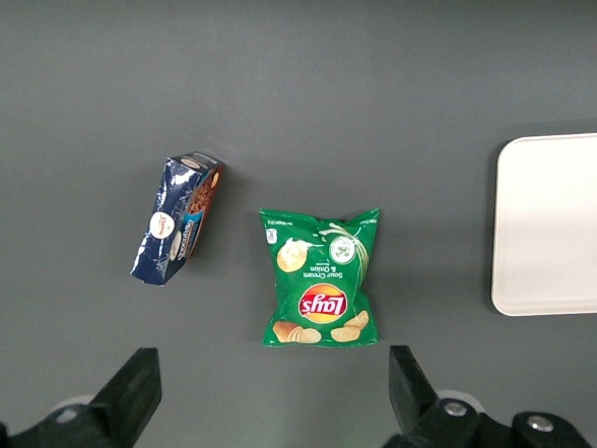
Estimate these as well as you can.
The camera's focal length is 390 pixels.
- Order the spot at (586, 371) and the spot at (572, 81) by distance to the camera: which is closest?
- The spot at (572, 81), by the look of it.
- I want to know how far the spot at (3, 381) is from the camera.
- 621 mm.
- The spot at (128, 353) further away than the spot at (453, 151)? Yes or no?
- Yes.
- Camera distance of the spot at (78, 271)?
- About 579 mm.
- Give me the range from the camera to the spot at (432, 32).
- About 505 mm.
